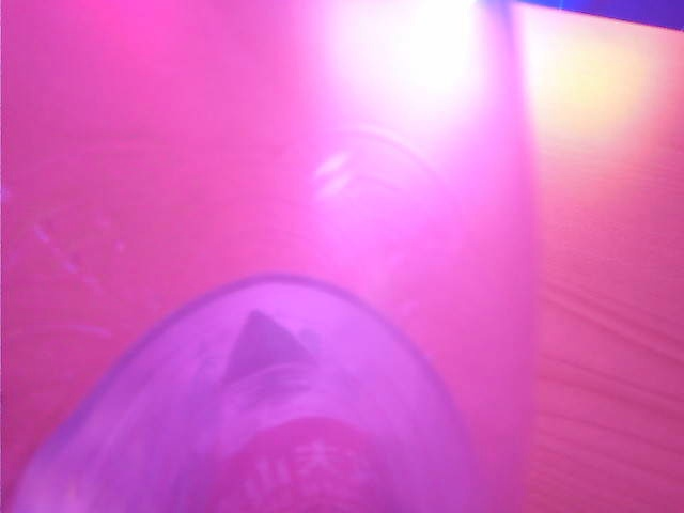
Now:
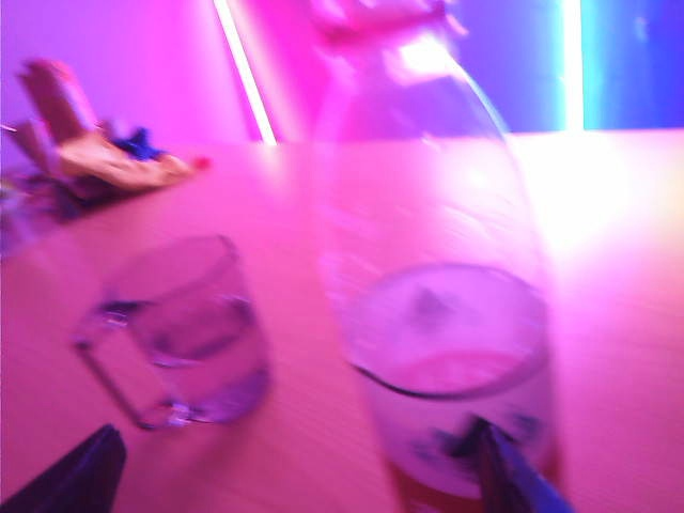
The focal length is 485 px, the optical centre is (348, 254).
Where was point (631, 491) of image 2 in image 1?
out of view
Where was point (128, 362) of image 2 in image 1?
out of view
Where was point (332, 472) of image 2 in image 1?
out of view
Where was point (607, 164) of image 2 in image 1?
[545, 51]
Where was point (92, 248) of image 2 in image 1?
out of view
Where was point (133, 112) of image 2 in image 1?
out of view
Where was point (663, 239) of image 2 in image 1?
[614, 190]
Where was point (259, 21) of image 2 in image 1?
out of view
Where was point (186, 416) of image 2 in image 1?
out of view
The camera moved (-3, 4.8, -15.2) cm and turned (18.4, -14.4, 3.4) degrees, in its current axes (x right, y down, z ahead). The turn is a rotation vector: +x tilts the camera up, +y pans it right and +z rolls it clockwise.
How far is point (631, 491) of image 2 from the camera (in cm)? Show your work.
In image 1: out of view, so can't triangulate
Estimated depth: about 22.2 cm
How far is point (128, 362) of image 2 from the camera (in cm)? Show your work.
In image 1: out of view, so can't triangulate
Estimated depth: about 41.1 cm
